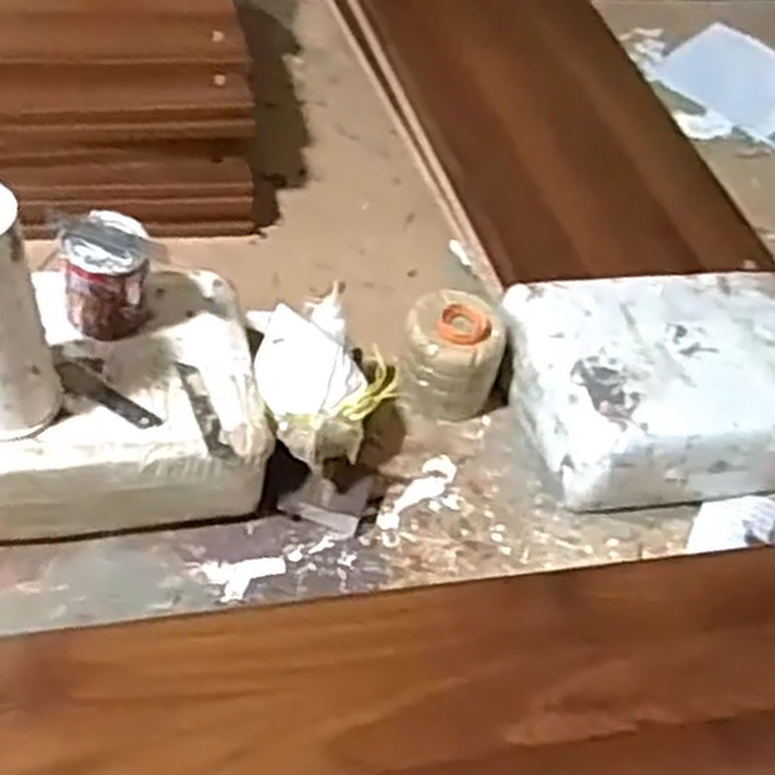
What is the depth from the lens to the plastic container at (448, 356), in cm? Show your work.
Edge pixels: (453, 290), (453, 422)
Real span across the view ≈ 11.9 cm
Span in the image = 422 − 290 = 132 px
Focal length ≈ 1010 px
Depth = focal length × real span / span in the image = 1010 × 11.9 / 132 = 91.1 cm
